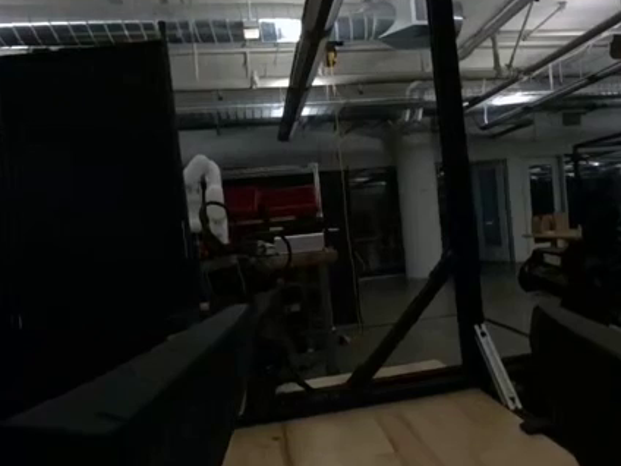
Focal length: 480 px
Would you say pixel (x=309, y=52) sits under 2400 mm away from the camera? No.
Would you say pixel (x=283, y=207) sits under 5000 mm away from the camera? Yes.
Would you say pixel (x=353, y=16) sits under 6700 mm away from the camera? Yes.
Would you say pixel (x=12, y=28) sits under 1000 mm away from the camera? No.
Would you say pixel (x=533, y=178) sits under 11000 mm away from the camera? Yes.
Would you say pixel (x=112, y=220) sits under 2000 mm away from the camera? Yes.
